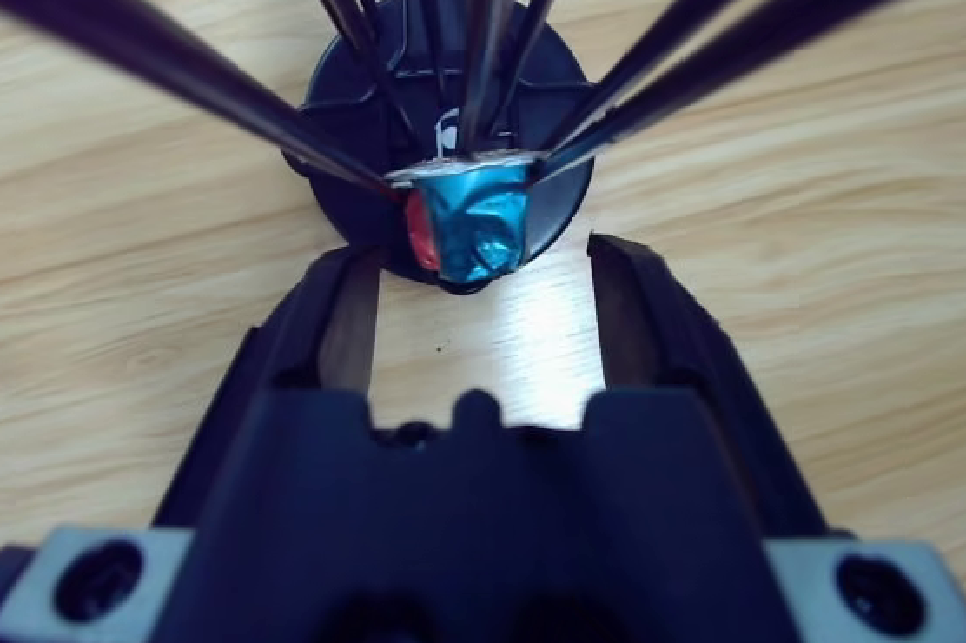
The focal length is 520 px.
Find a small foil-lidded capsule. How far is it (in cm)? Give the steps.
Position in the image: (469, 200)
Edge pixels: (463, 161), (479, 281)
Apparent size = √((479 − 463)² + (281 − 161)²) = 121 px
Physical size ≈ 2.6 cm
Depth = focal length × physical size / apparent size = 520 × 2.6 / 121 = 11.2 cm
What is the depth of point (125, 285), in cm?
20.0
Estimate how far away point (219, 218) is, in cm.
19.9
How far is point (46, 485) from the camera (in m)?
0.204
